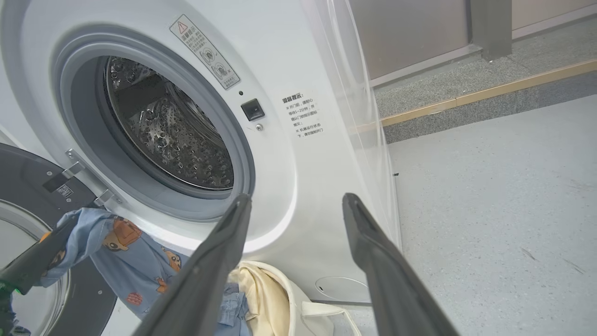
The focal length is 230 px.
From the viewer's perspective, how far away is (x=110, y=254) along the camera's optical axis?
0.820 ft

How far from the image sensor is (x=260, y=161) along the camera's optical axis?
1.061 feet

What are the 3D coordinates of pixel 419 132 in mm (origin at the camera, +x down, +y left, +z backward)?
(-142, -487, -891)

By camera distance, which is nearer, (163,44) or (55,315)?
(163,44)

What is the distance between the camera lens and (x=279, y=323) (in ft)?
1.270

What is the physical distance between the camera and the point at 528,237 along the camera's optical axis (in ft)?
1.585

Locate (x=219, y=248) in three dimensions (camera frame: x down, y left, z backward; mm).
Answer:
(27, 26, -76)

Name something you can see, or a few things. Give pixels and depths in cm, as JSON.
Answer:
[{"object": "darker speckled step", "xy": [467, 74], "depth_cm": 87.6}, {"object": "tan strip", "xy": [489, 93], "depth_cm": 76.4}, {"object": "grey-brown wall", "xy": [410, 32], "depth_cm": 97.7}, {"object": "grey post", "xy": [490, 23], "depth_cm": 82.7}]

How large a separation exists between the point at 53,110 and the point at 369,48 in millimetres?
1094

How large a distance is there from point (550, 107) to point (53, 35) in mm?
1268

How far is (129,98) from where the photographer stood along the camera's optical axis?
19.12 inches

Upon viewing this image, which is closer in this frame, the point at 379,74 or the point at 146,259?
the point at 146,259

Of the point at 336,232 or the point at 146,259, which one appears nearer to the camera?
the point at 146,259

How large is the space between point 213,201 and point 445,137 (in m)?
0.836

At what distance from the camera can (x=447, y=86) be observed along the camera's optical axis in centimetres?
87.0

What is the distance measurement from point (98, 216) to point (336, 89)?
0.280 m

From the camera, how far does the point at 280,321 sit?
0.389 meters

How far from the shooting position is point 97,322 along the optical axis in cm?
43.0
